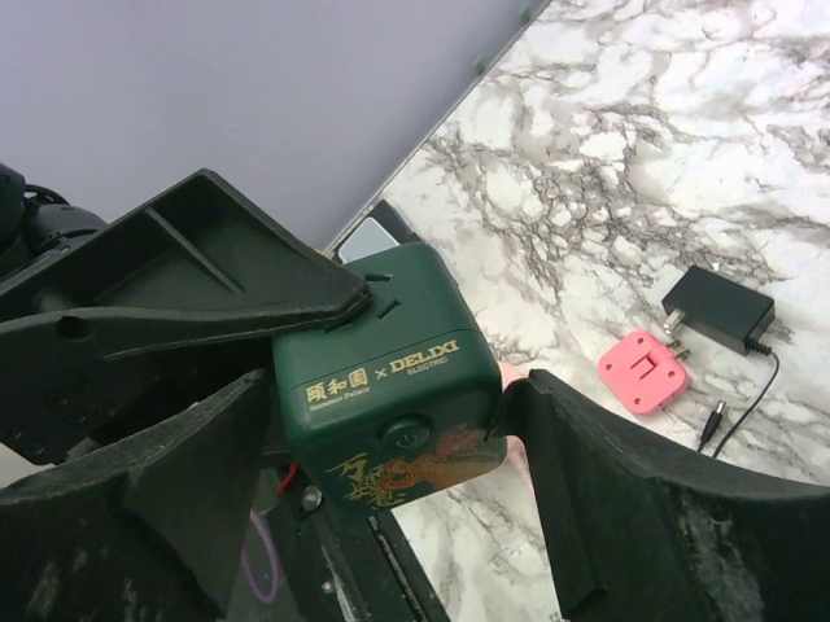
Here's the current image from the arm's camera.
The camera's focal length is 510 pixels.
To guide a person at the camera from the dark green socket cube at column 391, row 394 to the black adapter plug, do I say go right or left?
Right
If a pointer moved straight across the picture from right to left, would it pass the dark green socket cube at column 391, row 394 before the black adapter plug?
No
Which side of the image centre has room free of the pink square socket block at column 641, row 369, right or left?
Left
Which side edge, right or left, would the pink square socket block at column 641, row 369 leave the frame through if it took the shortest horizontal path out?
Right
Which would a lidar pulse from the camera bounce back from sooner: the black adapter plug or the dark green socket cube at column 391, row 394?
The dark green socket cube
